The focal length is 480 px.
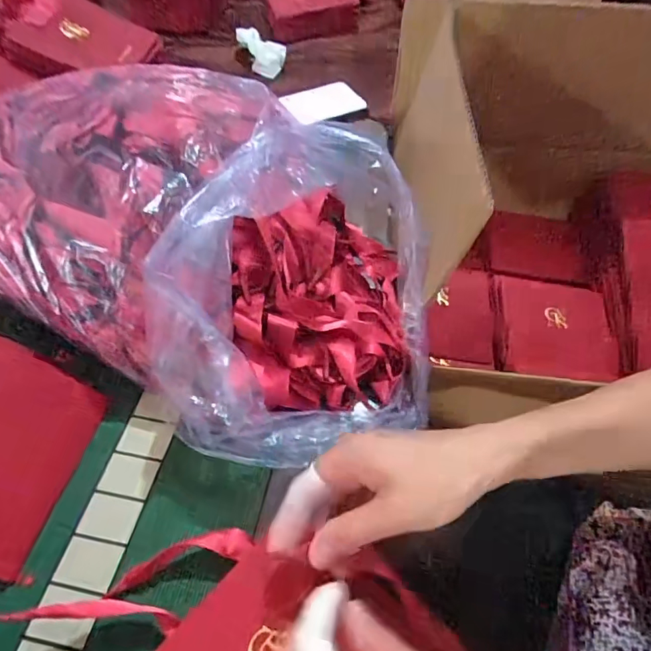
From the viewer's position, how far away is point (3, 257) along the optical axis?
402mm

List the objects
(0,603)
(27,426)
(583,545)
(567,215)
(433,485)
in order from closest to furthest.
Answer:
(433,485)
(0,603)
(27,426)
(583,545)
(567,215)

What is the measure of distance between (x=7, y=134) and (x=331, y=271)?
30.5 centimetres

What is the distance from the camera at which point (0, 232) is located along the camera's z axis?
395mm

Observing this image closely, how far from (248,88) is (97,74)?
0.152 meters

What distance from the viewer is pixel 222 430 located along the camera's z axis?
324 mm

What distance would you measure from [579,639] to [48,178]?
562 millimetres

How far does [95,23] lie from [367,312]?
58.6cm

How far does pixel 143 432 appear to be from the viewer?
1.267 feet

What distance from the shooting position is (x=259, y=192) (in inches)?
13.69

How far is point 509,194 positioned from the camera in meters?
0.724

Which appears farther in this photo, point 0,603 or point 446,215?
point 446,215

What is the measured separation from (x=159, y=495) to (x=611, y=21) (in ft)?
2.065

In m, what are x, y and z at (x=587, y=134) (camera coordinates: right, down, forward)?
(0.346, -0.252, 0.638)

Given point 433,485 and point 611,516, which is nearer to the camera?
point 433,485

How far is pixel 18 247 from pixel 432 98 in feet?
1.474

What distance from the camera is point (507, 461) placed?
28.3 centimetres

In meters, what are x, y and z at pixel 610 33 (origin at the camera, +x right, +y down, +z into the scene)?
(0.305, -0.312, 0.517)

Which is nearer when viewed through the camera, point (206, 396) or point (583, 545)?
point (206, 396)

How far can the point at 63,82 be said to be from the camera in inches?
18.10

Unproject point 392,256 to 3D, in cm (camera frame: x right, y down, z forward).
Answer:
(6.8, -7.0, 49.0)

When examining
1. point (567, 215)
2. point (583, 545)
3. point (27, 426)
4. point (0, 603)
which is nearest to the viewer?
point (0, 603)

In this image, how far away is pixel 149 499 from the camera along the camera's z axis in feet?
1.169
